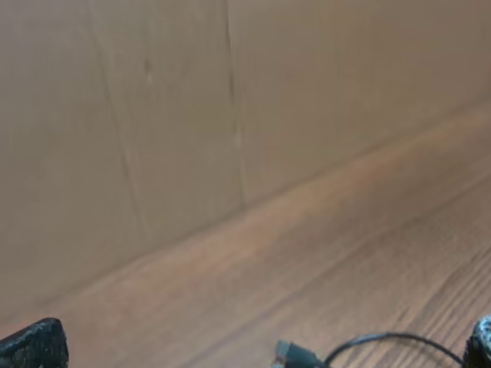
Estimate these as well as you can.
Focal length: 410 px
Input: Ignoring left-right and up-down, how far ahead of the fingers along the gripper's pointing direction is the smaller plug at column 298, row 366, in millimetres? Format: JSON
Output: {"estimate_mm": 198}
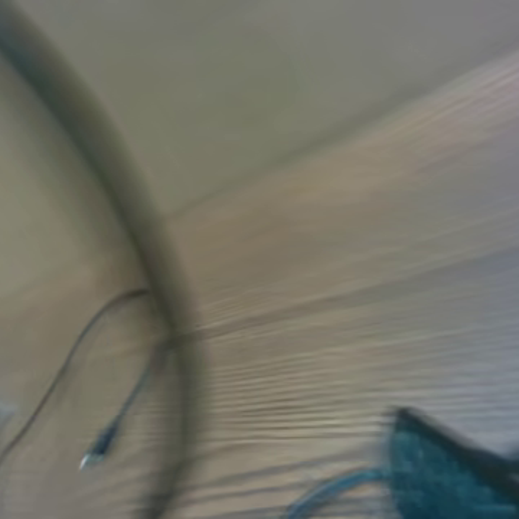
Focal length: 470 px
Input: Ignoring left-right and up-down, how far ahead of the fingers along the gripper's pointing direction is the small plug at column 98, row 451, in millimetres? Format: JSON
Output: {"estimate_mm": 214}
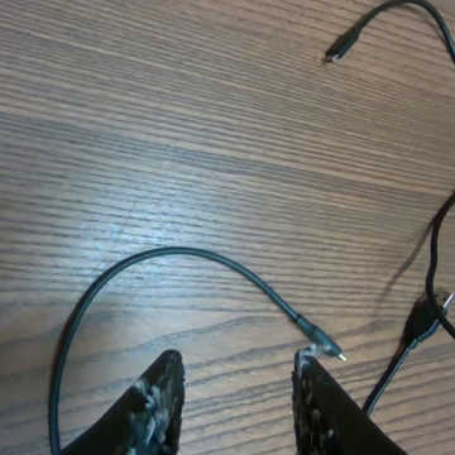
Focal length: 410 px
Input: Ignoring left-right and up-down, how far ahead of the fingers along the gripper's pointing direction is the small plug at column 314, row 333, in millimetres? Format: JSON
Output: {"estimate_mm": 127}
